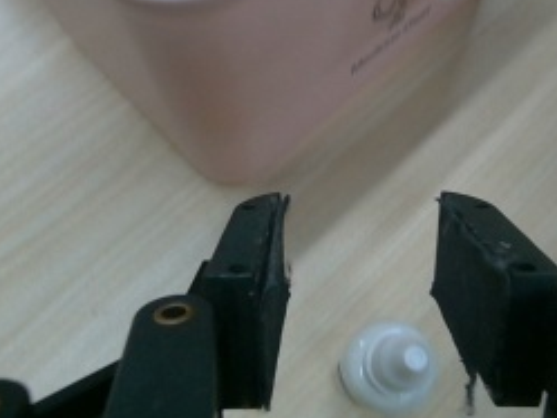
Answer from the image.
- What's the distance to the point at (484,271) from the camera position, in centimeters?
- 7.3 cm.
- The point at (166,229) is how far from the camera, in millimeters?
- About 232 mm from the camera.
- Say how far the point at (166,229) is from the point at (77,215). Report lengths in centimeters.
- My estimate is 4.3 cm.
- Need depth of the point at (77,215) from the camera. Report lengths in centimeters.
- Roughly 23.5 cm.
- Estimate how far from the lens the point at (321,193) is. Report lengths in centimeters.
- Maybe 23.5 cm.
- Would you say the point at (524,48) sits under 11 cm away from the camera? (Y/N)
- N
